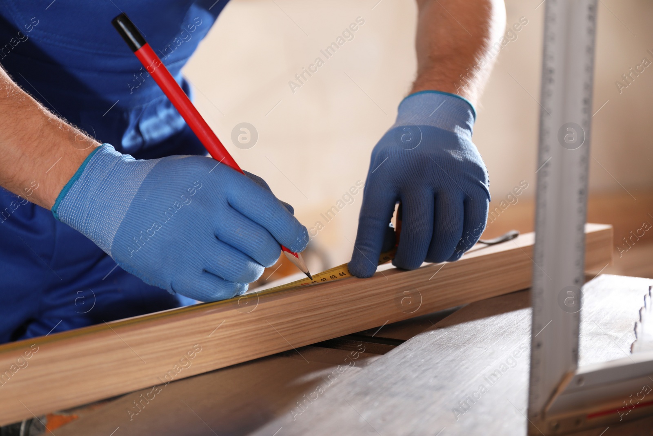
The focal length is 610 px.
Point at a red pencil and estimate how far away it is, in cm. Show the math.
Pixel: (183, 105)
Opposite edges: (117, 17), (311, 278)
Apparent size = sqrt((311 - 117)^2 + (278 - 17)^2) = 325 px
Physical size: about 24.3 cm
Distance = focal length * physical size / apparent size = 610 * 24.3 / 325 = 45.6 cm
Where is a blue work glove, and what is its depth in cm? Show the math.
Pixel: (179, 220)
Opposite edges: (60, 193), (301, 249)
Apparent size = sqrt((301 - 60)^2 + (249 - 193)^2) = 247 px
Physical size: about 18.4 cm
Distance = focal length * physical size / apparent size = 610 * 18.4 / 247 = 45.4 cm
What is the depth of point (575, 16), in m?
0.301
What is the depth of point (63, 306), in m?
0.593
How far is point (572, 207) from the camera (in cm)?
31.1
